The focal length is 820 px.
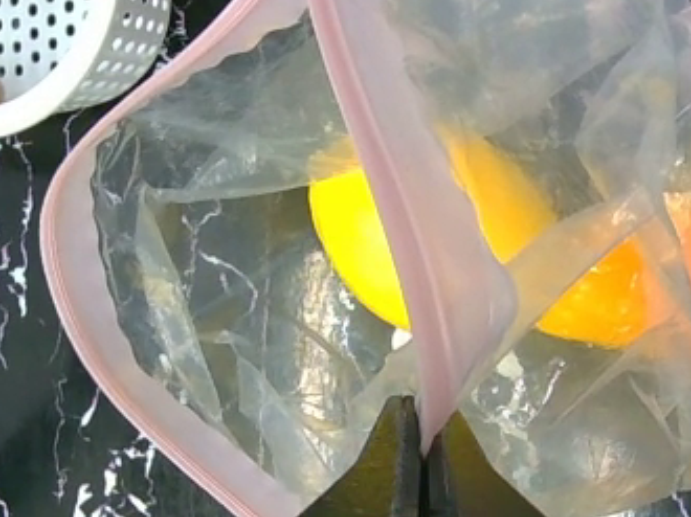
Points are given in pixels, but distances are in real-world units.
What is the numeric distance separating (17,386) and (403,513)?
41.9 centimetres

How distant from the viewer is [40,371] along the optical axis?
1.516ft

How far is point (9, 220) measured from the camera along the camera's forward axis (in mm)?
464

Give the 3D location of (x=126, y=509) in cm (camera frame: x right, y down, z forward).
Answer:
(-11.7, 13.6, 44.8)

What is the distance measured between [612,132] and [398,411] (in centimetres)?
16.4

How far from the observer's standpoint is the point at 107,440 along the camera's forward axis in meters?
0.45

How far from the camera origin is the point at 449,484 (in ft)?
0.33

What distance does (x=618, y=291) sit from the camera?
0.841 ft

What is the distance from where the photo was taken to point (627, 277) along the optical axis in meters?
0.26

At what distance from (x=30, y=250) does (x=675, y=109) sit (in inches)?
13.38

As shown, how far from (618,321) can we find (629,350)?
0.038 ft

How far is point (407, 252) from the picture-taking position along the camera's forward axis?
0.13 meters

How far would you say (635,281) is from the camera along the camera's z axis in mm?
256

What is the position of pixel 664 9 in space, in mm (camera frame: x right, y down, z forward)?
(113, -88, 285)

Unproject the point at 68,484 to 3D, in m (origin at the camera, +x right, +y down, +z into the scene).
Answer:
(-0.151, 0.124, 0.459)

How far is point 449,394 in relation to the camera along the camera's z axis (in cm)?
13.5
